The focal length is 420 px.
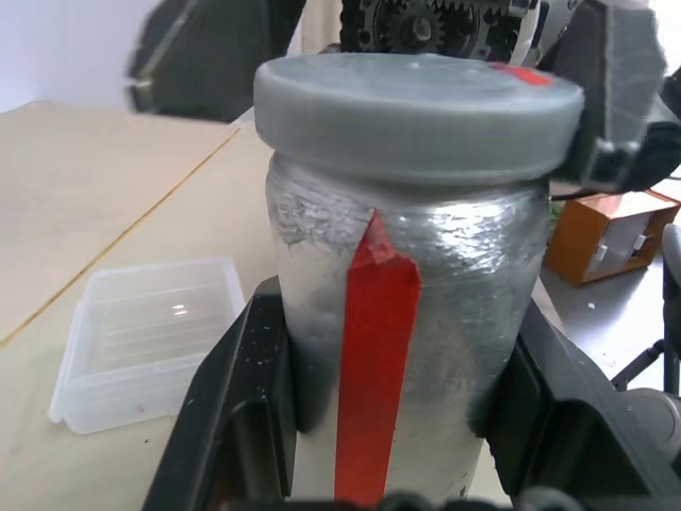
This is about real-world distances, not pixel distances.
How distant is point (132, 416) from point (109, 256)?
0.180 metres

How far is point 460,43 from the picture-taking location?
10.4 centimetres

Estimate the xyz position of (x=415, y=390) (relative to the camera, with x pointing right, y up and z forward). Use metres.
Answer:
(0.011, -0.020, 0.064)

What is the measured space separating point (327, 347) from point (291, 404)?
16mm

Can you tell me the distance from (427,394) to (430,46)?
8.7cm

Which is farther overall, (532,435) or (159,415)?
(159,415)

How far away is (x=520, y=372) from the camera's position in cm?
6.6

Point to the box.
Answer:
(149,340)

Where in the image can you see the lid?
(418, 112)

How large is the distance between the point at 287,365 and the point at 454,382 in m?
0.027

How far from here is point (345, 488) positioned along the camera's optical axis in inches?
2.92

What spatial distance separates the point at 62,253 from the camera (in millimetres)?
354

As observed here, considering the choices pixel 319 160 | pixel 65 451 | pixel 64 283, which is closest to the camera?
pixel 319 160

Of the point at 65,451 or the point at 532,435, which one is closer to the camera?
the point at 532,435

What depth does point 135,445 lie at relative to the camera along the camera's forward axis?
0.215 m

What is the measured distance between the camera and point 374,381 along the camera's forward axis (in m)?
0.061

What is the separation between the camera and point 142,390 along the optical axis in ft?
0.756

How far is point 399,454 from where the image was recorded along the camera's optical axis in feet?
0.235

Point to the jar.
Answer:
[399,320]

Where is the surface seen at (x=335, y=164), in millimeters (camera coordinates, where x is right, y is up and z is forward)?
(-1, 12, 53)
